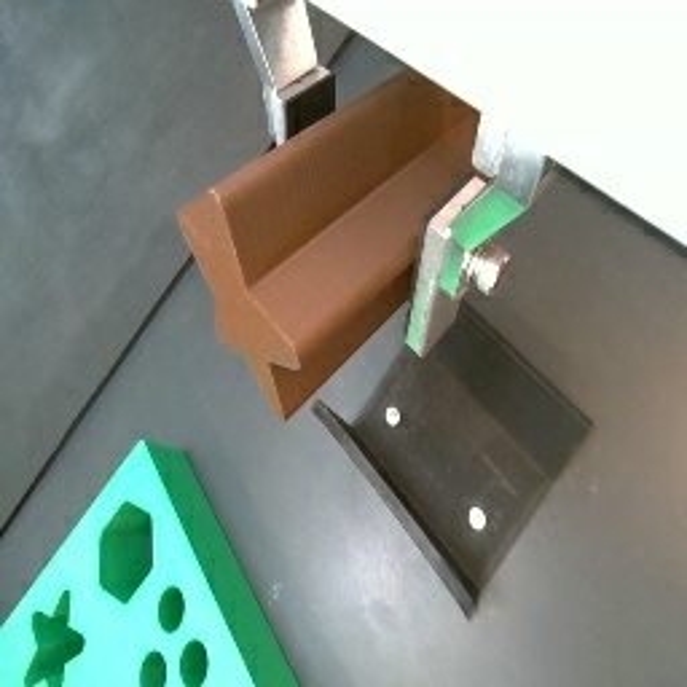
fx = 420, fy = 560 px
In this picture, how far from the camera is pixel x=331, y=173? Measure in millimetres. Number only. 114
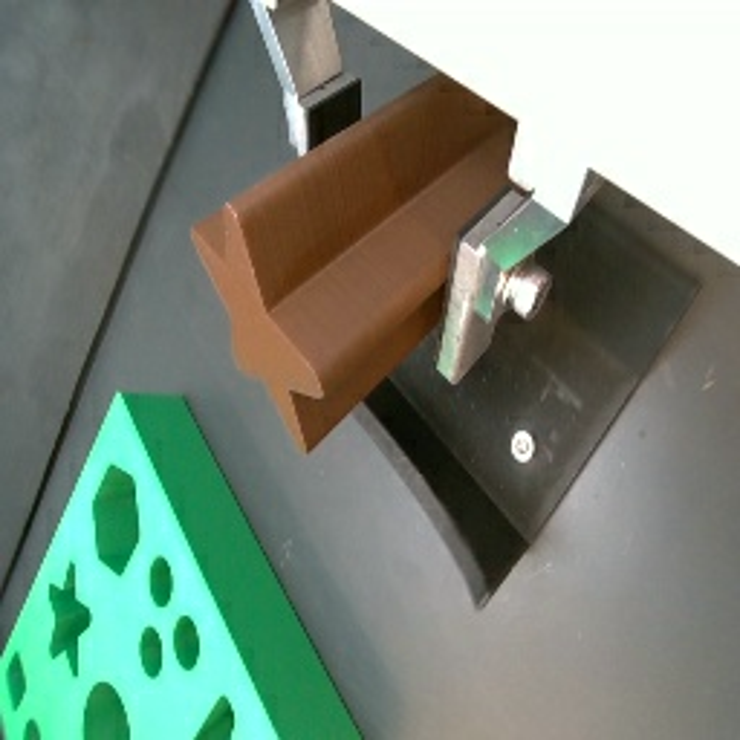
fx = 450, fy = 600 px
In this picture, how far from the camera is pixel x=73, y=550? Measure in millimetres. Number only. 307
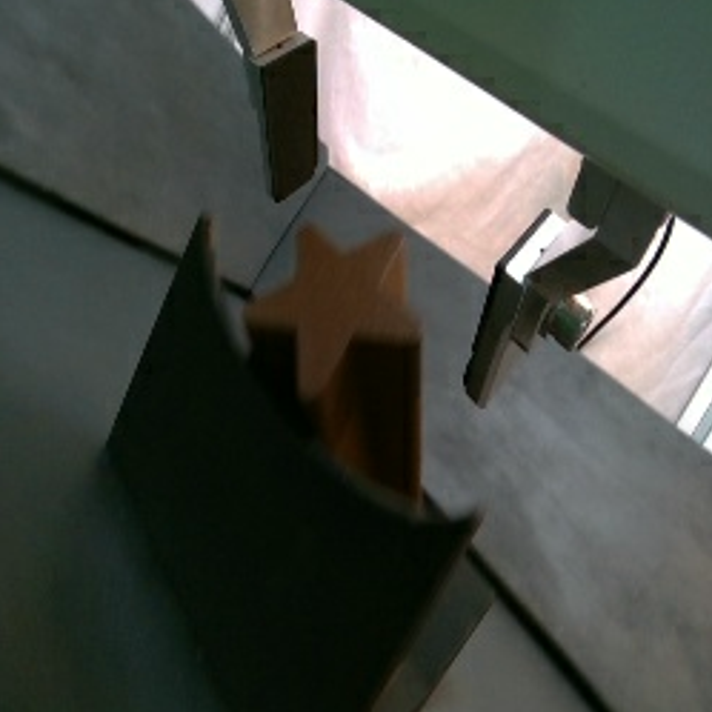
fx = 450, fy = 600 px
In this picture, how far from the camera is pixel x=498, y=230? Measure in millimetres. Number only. 559
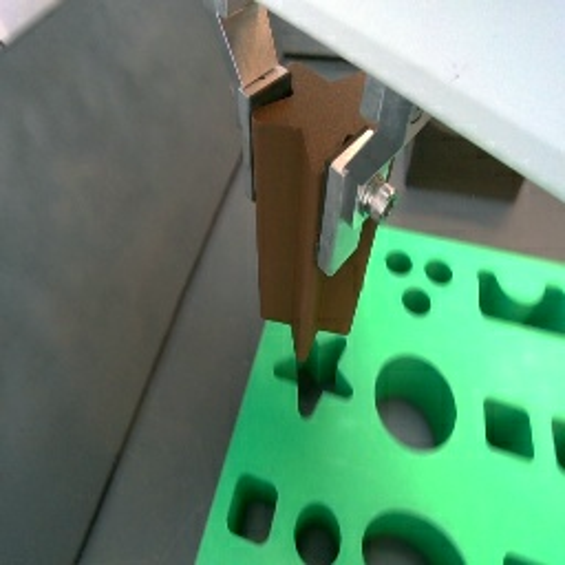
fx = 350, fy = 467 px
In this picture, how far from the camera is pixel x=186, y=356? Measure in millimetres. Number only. 318
